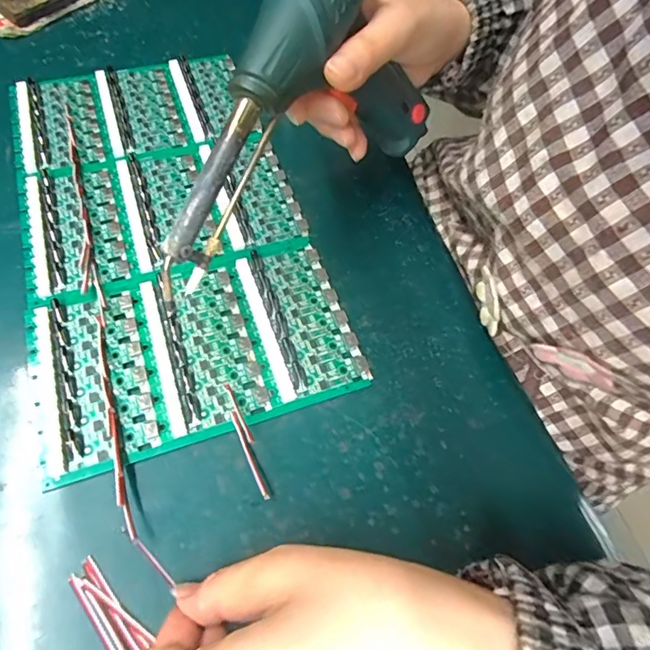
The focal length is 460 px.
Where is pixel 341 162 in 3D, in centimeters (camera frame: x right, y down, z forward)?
(1.2, -12.9, 35.5)

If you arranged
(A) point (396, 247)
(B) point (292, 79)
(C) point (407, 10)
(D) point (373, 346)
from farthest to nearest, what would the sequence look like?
(A) point (396, 247) → (D) point (373, 346) → (C) point (407, 10) → (B) point (292, 79)

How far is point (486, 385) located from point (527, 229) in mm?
105

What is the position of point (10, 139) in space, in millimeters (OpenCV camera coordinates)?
(-240, -141, 309)

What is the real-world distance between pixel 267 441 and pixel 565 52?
24.3cm

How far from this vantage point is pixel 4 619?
211 mm

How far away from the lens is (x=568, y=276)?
0.752 feet

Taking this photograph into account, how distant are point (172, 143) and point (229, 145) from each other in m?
0.162

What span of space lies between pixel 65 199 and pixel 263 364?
183 millimetres

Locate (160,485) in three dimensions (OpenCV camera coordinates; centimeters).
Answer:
(-8.7, 8.3, 24.6)

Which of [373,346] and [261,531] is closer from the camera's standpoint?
[261,531]

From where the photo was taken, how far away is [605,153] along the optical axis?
8.03 inches

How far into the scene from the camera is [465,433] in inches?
11.34

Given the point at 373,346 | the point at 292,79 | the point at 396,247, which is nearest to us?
the point at 292,79

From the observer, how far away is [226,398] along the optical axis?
0.876ft

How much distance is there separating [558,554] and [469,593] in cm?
10.2

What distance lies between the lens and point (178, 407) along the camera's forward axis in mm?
255

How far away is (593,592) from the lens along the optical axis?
0.661 ft

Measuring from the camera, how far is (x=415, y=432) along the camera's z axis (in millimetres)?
284

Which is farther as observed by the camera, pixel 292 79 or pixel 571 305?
pixel 571 305

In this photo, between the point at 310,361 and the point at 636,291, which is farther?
the point at 310,361

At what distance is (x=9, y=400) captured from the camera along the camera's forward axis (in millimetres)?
246

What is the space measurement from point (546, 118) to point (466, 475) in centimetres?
18.8
